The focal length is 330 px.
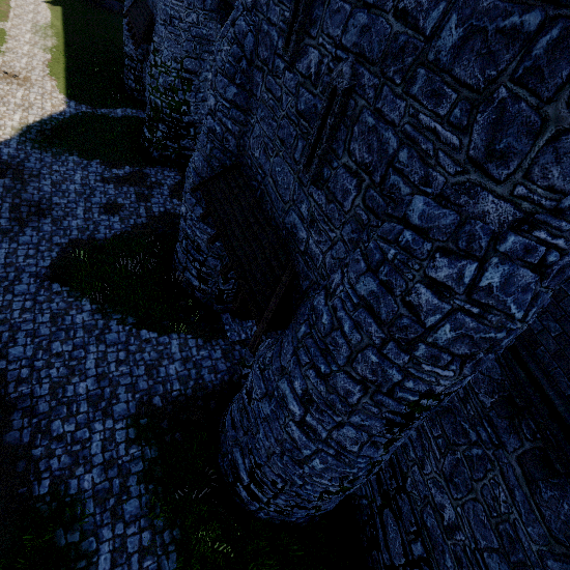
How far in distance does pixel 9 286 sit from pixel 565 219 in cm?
1567

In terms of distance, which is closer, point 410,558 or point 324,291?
point 324,291

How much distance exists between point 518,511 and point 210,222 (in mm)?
11006

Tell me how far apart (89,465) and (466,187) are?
11.2 metres

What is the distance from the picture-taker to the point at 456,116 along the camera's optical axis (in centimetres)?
402

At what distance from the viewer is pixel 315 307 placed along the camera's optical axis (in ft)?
21.4

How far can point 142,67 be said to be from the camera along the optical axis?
23797 mm

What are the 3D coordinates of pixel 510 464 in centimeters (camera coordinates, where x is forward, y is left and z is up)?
(599, -405, -324)

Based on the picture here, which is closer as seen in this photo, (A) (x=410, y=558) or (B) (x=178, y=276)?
(A) (x=410, y=558)

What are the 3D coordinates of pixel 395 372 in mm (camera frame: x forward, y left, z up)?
(5039, -1673, -1332)

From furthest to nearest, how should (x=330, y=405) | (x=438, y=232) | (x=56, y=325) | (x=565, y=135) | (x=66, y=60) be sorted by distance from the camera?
(x=66, y=60) → (x=56, y=325) → (x=330, y=405) → (x=438, y=232) → (x=565, y=135)

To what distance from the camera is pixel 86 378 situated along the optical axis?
10.7m

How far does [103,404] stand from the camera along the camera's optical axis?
1035cm

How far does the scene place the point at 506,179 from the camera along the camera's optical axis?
3.62 m

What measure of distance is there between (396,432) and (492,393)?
212 centimetres

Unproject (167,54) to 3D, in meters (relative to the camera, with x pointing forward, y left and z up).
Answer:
(17.14, 6.08, 11.89)

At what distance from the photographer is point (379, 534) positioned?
9313 mm

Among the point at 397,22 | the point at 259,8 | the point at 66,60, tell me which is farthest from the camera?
the point at 66,60

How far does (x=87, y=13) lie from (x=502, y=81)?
4680 centimetres

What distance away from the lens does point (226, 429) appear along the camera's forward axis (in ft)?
34.1

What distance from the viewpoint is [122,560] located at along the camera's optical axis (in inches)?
323

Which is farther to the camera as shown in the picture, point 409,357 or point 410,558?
point 410,558

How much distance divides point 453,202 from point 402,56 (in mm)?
2215
